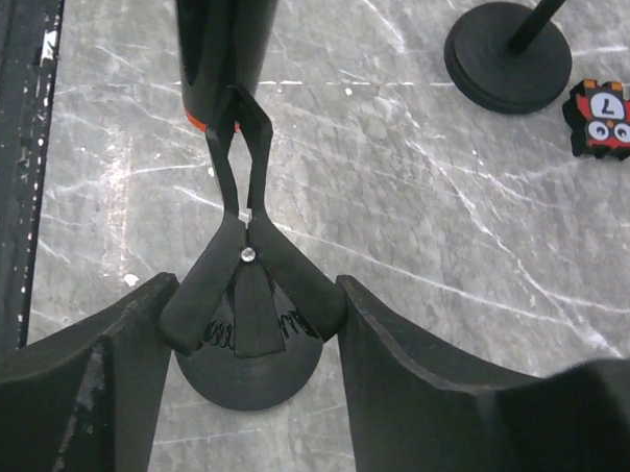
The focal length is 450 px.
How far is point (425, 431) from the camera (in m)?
0.061
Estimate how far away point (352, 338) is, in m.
0.117
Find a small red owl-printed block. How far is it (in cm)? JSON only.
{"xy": [599, 109], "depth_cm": 39.2}
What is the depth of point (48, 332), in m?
0.327
